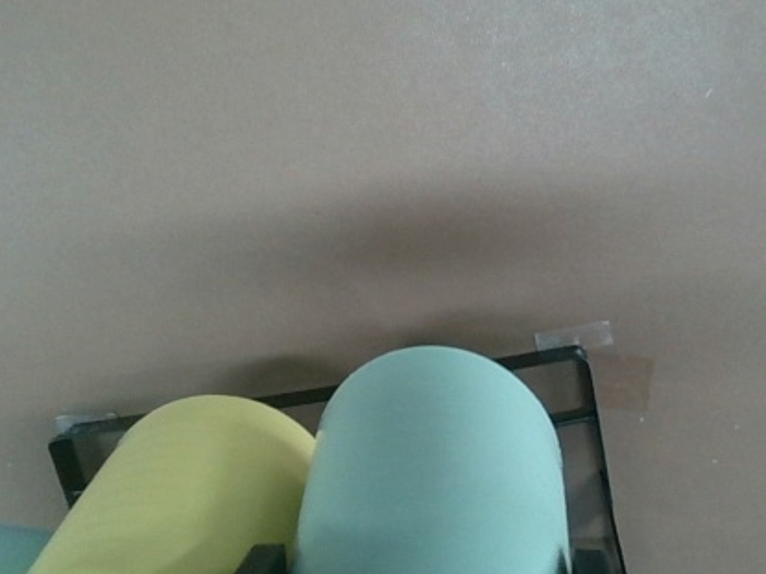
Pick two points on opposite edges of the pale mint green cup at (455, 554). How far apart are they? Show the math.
True size ~ 5.6 cm
Edges: (296, 554), (569, 554)
Apparent size = 569 - 296 = 273 px
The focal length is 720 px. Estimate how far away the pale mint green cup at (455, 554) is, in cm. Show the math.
Depth = focal length * true size / apparent size = 720 * 5.6 / 273 = 14.8 cm
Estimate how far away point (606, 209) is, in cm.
27.4
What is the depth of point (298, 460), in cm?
19.4
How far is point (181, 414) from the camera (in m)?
0.196
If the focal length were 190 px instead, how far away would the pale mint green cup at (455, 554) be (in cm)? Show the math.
Depth = focal length * true size / apparent size = 190 * 5.6 / 273 = 3.9 cm
